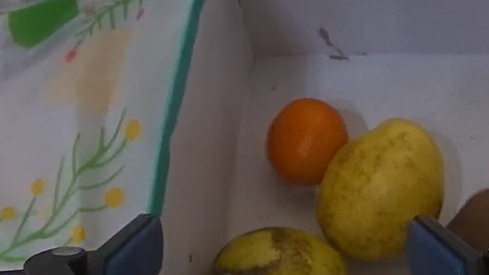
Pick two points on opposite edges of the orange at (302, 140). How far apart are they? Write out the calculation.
Physical size ≈ 4.4 cm
Endpoints: (279, 175), (328, 105)
Size in pixels = √((328 - 279)² + (175 - 105)²) = 85 px
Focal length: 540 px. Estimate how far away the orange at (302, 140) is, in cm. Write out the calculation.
Distance from the camera = focal length × physical size / size in pixels = 540 × 4.4 / 85 = 28.0 cm
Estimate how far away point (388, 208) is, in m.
0.223
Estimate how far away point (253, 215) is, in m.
0.281
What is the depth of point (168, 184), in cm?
18.5
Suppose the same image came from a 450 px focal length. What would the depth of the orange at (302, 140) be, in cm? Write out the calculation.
Distance from the camera = focal length × physical size / size in pixels = 450 × 4.4 / 85 = 23.3 cm
